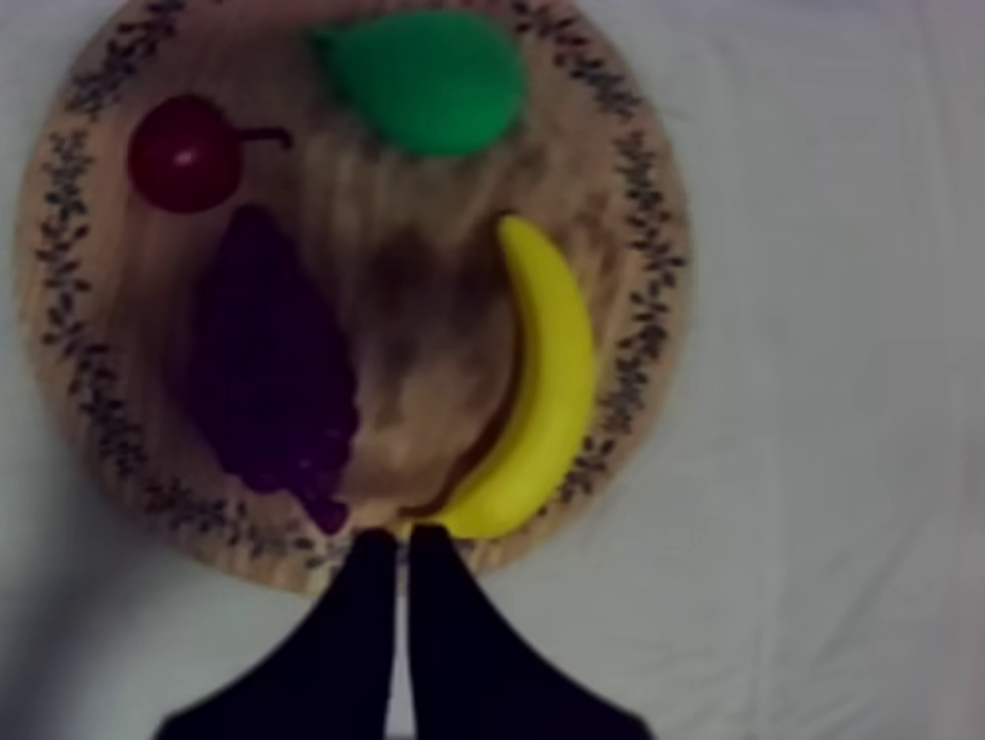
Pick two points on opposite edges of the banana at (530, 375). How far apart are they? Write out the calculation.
Actual size ≈ 12.4 cm
Endpoints: (486, 538), (564, 255)
Apparent size = √((564 − 486)² + (538 − 255)²) = 294 px
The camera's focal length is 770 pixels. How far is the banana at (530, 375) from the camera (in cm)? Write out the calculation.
Distance from the camera = focal length × actual size / apparent size = 770 × 12.4 / 294 = 32.5 cm
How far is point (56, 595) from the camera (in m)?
0.31
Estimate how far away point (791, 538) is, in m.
0.40
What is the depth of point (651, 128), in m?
0.34
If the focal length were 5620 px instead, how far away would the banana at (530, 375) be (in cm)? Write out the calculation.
Distance from the camera = focal length × actual size / apparent size = 5620 × 12.4 / 294 = 237.0 cm
